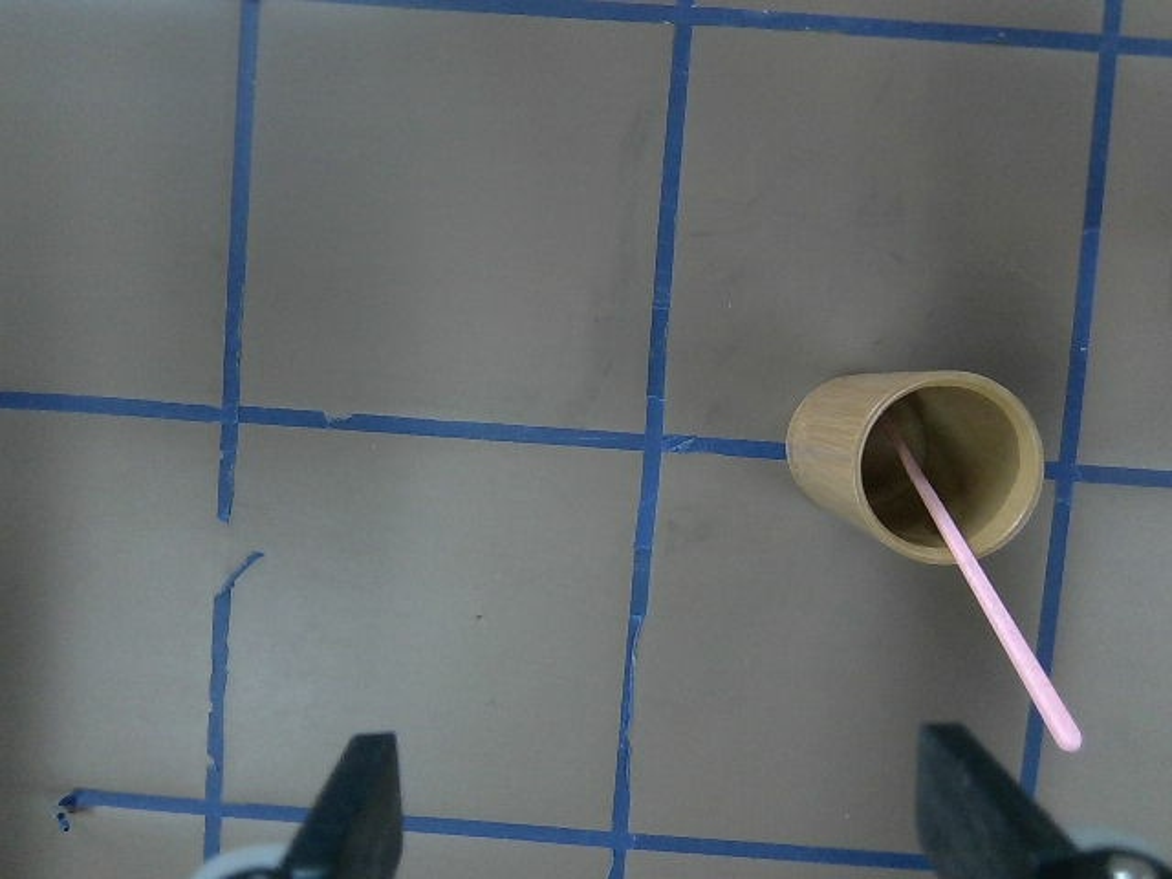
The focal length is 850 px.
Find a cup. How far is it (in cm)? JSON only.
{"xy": [971, 431], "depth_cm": 41.1}
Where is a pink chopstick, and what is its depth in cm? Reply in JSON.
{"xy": [1052, 709], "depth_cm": 29.2}
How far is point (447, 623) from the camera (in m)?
0.499
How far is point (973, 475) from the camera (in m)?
0.410
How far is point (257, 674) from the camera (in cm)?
50.4
